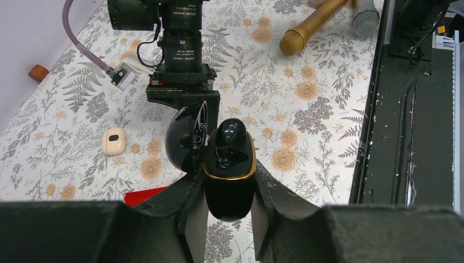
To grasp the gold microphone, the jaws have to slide right.
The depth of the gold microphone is 452 millimetres.
